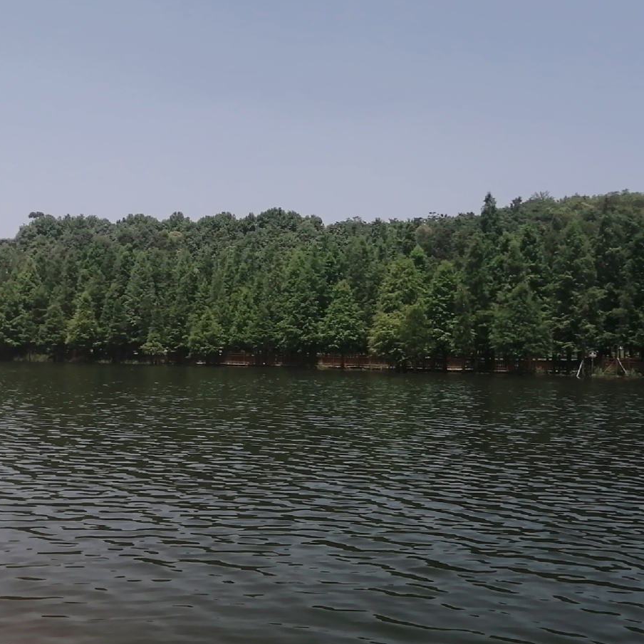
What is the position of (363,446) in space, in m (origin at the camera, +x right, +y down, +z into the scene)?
(1.80, 5.37, 37.75)

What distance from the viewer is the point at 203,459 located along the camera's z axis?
33265mm

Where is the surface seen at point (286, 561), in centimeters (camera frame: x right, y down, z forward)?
(-78, 527, 1927)

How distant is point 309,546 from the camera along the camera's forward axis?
20.5 m

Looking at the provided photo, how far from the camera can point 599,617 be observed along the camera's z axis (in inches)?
625

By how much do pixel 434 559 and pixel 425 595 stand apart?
2.63m

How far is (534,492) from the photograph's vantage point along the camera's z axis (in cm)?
2785

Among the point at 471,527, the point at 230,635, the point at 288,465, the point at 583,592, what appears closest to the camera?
the point at 230,635

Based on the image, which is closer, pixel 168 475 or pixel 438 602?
pixel 438 602

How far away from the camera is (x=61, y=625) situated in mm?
14904

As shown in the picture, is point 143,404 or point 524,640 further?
point 143,404

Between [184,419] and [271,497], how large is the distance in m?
22.7

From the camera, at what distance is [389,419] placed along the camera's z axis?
4926 cm

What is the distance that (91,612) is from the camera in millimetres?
15628

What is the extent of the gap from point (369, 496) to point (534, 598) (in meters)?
10.1

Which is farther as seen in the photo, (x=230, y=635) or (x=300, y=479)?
(x=300, y=479)

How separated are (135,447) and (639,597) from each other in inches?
940

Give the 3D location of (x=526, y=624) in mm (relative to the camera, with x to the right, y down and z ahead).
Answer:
(3640, 5377, 15491)

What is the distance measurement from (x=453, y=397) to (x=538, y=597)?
167 feet

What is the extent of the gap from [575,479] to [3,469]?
19841 millimetres

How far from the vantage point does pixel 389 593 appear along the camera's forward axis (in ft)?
56.1

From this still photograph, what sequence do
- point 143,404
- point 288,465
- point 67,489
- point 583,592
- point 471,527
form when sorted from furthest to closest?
1. point 143,404
2. point 288,465
3. point 67,489
4. point 471,527
5. point 583,592

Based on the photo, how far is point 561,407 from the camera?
5858cm
